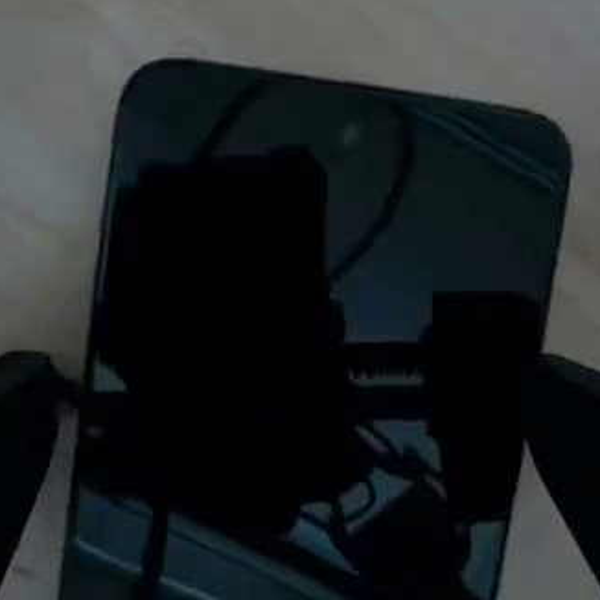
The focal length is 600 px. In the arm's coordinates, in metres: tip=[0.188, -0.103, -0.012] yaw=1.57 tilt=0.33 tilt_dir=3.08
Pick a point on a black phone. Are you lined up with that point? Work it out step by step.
Black phone: pixel (328, 232)
Spot straight below the gripper: (286, 373)
Error right in the picture ≈ 0.006 m
Error up in the picture ≈ 0.025 m
Picture right, in the arm's axes = (cos(yaw), sin(yaw)) = (cos(1.57), sin(1.57)) = (0.001, 1.000)
Picture up, in the arm's axes = (-sin(yaw), cos(yaw)) = (-1.000, 0.001)
Move = error right × picture right + error up × picture up = 0.006 × (0.001, 1.000) + 0.025 × (-1.000, 0.001) = (-0.025, 0.006) m
New position = tip + move = (0.188, -0.103) + (-0.025, 0.006) = (0.163, -0.097) m
Length of the move = √((-0.025)² + 0.006²) = 0.026 m
Lined up (within 0.02 m)? 0.026 ≥ 0.02, so no
